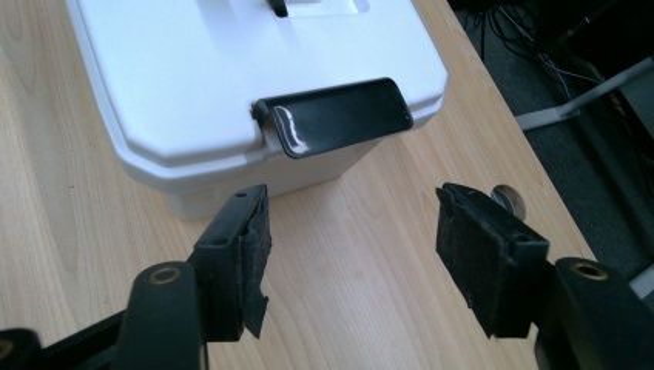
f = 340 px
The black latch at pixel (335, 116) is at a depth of 15.0 cm.
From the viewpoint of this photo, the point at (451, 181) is 36.0 cm away.
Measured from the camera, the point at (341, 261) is 29.0 cm away.
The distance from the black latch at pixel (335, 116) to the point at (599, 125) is 193.9 cm.
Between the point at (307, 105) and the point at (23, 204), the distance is 22.0 cm.
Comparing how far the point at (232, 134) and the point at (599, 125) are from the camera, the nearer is the point at (232, 134).
